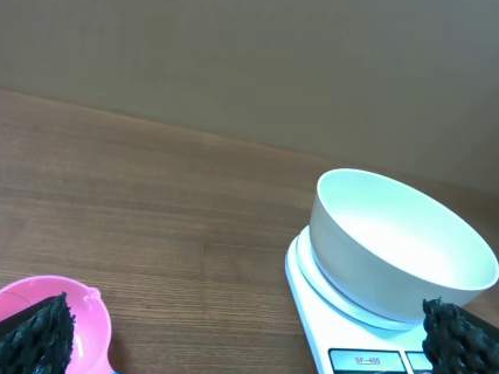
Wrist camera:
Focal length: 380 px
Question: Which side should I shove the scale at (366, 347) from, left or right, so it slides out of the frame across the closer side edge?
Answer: left

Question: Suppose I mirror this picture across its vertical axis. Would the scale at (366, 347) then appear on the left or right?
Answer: left

